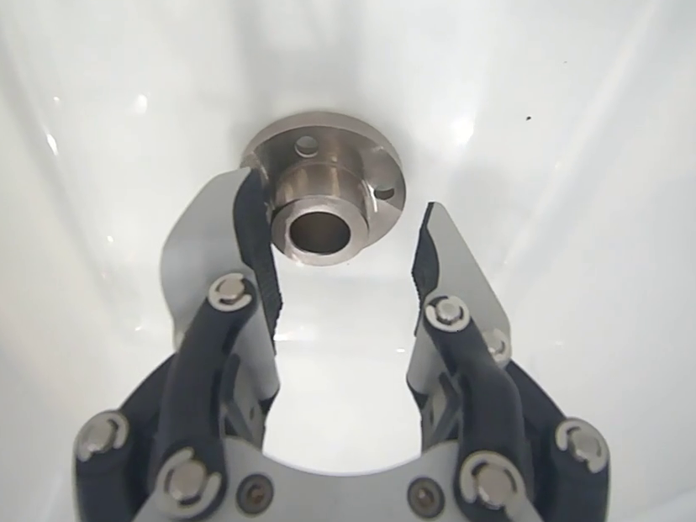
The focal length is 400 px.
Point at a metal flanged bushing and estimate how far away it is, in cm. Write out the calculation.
Location: (324, 193)
Opposite edges: (300, 113), (358, 253)
Span in pixels = sqrt((358 - 300)^2 + (253 - 113)^2) = 152 px
True span ≈ 4.8 cm
Depth = focal length * true span / span in pixels = 400 * 4.8 / 152 = 12.6 cm
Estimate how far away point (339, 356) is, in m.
0.22
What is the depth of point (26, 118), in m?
0.12
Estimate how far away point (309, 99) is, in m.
0.12
